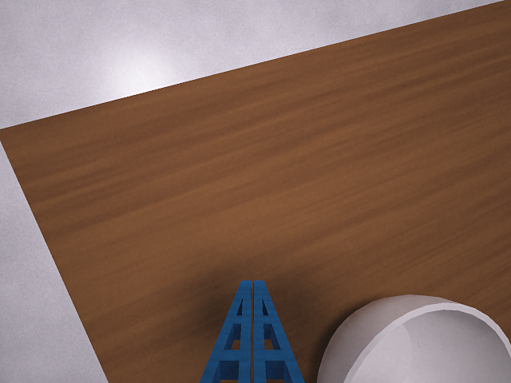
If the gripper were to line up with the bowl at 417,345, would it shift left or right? right
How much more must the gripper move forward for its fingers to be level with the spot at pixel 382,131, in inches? 2.7 inches
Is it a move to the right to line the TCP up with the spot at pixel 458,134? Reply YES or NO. YES
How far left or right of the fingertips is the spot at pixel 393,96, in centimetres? 8.5 centimetres to the right
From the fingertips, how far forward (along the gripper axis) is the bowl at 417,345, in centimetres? 2.5 centimetres
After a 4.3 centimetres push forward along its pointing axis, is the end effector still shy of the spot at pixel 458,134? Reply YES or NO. YES
